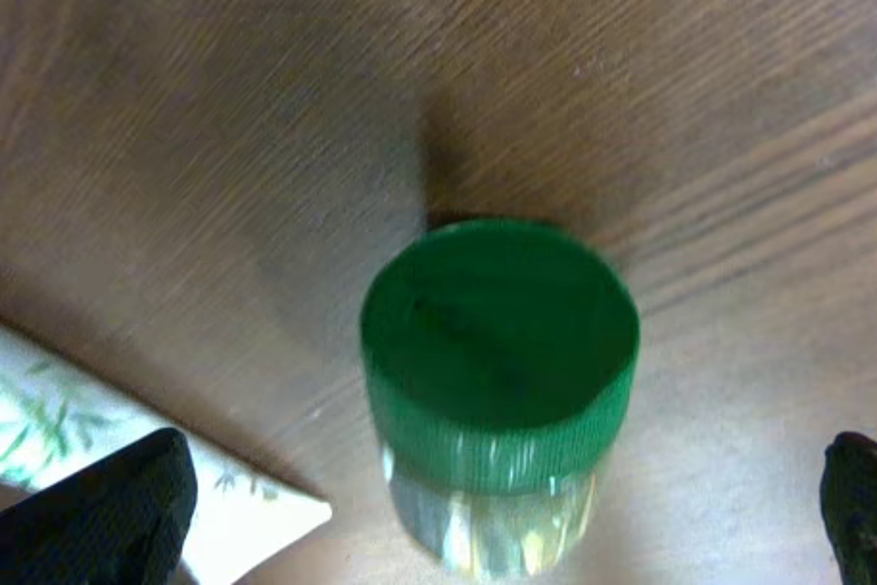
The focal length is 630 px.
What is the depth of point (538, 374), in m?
0.13
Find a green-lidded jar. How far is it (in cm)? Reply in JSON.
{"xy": [499, 315], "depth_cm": 14.3}
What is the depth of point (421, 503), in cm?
15.1
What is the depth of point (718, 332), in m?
0.19
